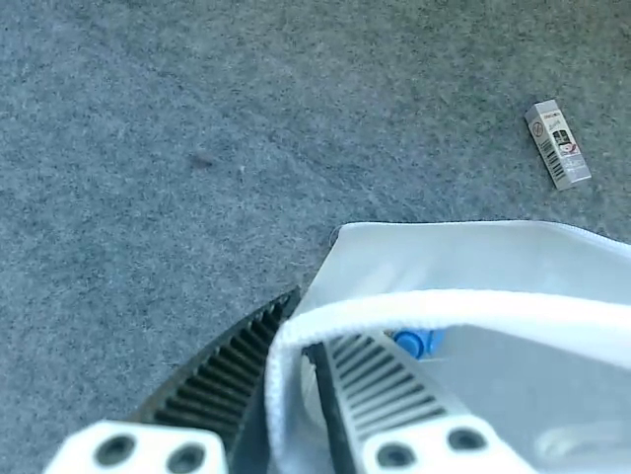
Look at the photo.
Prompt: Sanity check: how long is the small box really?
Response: 0.059 m

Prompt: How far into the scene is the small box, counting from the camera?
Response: 0.287 m

